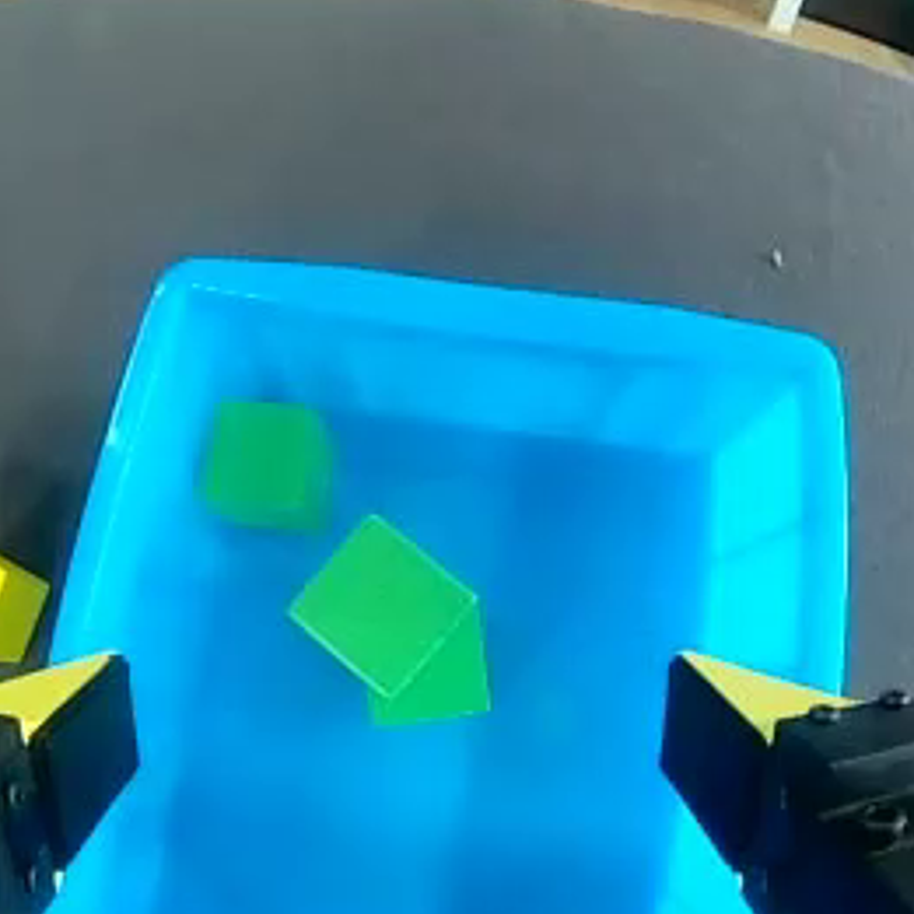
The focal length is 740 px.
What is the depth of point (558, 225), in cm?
25.7
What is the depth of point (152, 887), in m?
0.178
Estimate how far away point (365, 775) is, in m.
0.191
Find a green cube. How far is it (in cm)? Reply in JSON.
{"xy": [383, 607], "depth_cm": 14.9}
